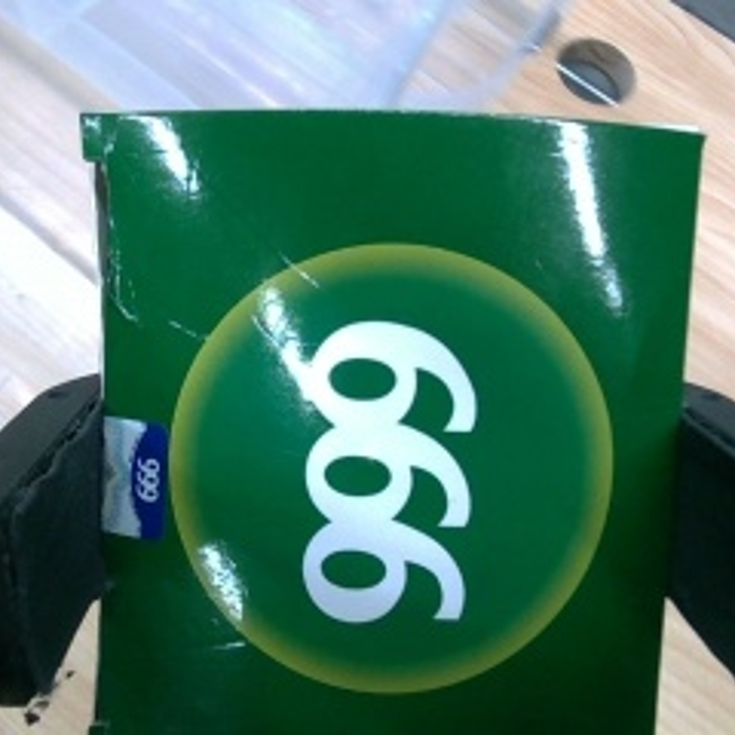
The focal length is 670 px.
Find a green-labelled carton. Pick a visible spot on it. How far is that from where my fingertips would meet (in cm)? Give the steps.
Where the fingertips would meet: at (364, 406), depth ≈ 11.2 cm
Green-labelled carton: at (399, 277), depth ≈ 7.9 cm
Forward = object depth − fingertip depth = 7.9 − 11.2 = -3.3 cm
Right of the fingertips ≈ 0.2 cm
Down from the fingertips ≈ -1.7 cm
Distance = √(forward² + right² + down²) = √((-3.3)² + 0.2² + (-1.7)²) = 3.7 cm
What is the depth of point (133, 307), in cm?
8.0
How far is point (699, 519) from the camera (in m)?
0.079
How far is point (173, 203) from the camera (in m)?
0.079
